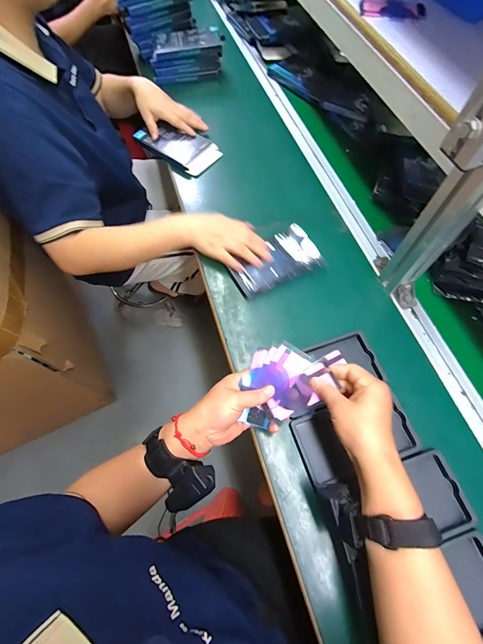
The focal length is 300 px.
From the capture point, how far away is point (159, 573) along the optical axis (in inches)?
10.02

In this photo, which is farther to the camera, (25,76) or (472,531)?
(25,76)

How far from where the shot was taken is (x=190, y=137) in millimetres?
665

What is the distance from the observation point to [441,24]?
0.44 m

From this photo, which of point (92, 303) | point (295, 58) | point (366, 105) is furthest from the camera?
point (92, 303)

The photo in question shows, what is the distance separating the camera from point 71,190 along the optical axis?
0.52 meters

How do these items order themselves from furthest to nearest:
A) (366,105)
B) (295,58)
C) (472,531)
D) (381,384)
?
1. (295,58)
2. (366,105)
3. (472,531)
4. (381,384)

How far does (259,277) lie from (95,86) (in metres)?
0.64

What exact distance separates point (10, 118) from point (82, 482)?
0.56 m

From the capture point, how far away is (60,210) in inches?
19.52

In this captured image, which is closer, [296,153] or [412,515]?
[412,515]

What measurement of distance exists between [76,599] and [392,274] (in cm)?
53.6

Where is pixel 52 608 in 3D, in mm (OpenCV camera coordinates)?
(-108, 164, 170)

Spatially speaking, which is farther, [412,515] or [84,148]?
[84,148]

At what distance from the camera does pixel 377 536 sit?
0.940 feet

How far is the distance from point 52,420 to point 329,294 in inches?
42.08

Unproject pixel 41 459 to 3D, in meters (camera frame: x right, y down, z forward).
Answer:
(-0.691, 0.473, 1.031)

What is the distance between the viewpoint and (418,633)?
0.24 metres

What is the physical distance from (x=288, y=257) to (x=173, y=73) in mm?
602

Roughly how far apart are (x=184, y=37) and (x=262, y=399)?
868mm

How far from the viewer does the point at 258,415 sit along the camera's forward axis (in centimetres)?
39.7

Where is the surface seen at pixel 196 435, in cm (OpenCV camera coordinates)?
(-5.5, 13.8, 36.3)

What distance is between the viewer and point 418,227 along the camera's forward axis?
0.41 m
